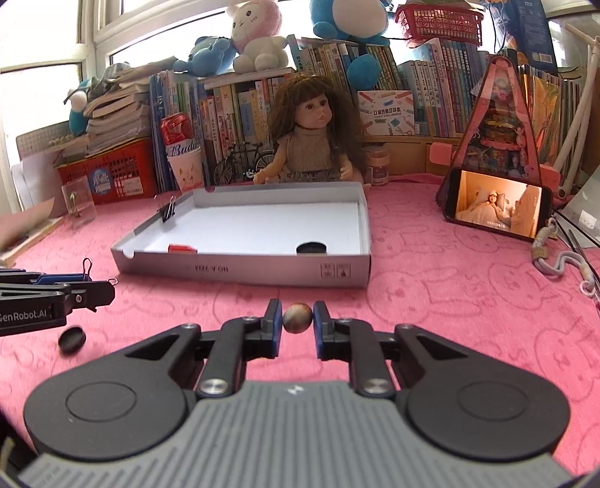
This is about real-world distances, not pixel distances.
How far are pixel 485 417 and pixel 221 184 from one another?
63.5cm

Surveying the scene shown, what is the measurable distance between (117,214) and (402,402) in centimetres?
65.1

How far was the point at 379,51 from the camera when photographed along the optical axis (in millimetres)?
496

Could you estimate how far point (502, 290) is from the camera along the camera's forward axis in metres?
0.216

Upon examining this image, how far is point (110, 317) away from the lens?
231 mm

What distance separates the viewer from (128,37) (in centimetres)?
63.6

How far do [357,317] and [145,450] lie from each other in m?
0.203

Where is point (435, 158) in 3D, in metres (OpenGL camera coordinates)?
(0.228, 0.134, -0.406)

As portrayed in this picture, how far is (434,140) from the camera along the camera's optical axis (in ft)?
1.670

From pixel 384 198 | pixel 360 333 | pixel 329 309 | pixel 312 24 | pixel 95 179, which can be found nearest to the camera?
pixel 360 333

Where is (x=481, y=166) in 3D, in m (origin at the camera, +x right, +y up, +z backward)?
(0.272, 0.108, -0.338)

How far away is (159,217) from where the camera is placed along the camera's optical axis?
395 mm

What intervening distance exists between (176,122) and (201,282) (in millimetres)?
394

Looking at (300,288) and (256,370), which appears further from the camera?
(300,288)

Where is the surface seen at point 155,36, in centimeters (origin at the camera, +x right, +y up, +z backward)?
(-46.8, 67.2, -65.3)

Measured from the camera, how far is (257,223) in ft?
1.316

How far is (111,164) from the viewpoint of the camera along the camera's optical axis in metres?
0.602

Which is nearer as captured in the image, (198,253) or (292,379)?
(292,379)

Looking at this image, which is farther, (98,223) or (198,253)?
(98,223)

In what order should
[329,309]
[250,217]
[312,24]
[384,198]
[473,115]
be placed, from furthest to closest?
[312,24] > [384,198] > [250,217] > [473,115] > [329,309]

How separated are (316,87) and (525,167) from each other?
35.8cm

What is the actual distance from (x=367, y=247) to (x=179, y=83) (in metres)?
0.582

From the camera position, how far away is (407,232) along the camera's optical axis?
13.39 inches
